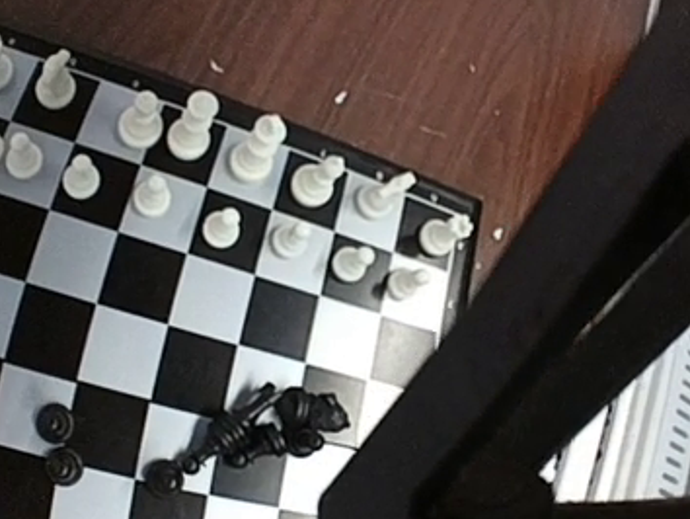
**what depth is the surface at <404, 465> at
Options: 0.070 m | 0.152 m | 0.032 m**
0.070 m

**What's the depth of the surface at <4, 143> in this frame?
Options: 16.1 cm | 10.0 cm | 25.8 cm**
25.8 cm

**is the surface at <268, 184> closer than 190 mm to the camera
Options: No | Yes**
No

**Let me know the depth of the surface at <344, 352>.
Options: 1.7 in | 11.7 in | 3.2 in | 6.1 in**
11.7 in

